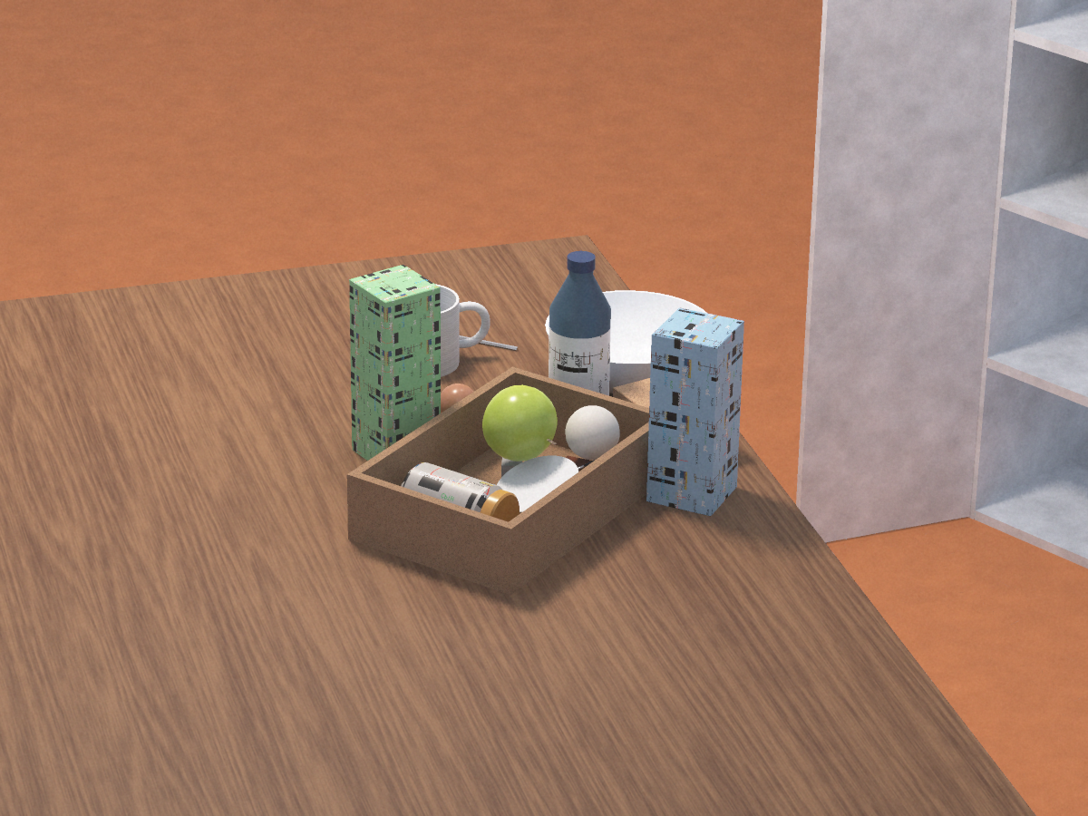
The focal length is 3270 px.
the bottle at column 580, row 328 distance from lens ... 348 centimeters
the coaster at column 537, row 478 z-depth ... 338 centimeters
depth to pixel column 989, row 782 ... 295 centimeters
